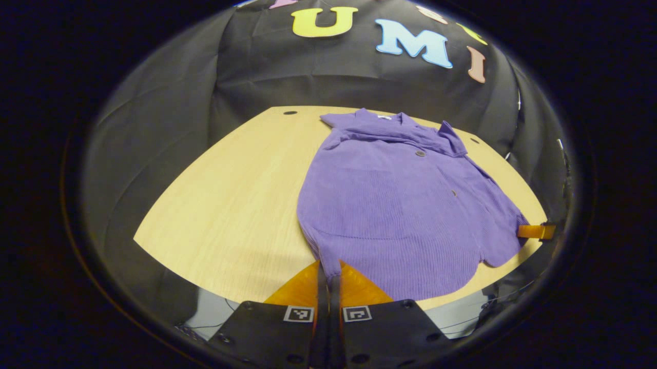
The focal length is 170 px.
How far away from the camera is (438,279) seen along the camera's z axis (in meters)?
0.13

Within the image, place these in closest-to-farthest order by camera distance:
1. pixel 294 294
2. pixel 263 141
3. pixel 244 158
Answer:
pixel 294 294 < pixel 244 158 < pixel 263 141

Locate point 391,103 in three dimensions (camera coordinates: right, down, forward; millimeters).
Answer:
(315, -481, 672)

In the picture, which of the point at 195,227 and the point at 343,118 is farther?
the point at 343,118

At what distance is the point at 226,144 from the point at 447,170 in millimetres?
582

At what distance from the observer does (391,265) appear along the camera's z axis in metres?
0.15

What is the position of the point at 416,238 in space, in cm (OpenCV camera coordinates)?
(11.1, 7.1, 17.8)

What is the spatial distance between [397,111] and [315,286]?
875 mm

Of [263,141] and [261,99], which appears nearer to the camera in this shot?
[263,141]

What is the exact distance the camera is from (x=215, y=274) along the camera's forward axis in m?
0.14

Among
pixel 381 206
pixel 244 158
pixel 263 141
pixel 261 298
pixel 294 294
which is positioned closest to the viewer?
pixel 294 294

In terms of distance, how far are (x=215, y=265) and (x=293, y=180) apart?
0.20 m

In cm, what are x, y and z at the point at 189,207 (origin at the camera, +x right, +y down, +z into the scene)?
(-24.7, 3.9, 21.1)

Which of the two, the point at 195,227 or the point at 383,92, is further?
the point at 383,92

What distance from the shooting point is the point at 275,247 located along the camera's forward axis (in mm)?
177

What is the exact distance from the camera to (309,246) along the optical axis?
180mm

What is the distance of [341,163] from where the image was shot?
0.31m

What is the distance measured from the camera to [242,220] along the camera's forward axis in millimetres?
205

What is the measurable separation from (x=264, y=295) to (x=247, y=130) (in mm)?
532

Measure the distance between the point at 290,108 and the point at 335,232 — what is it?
0.73 metres

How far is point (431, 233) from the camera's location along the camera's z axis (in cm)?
18.0

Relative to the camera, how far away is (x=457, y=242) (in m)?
0.16

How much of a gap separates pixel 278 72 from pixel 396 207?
2.936 ft
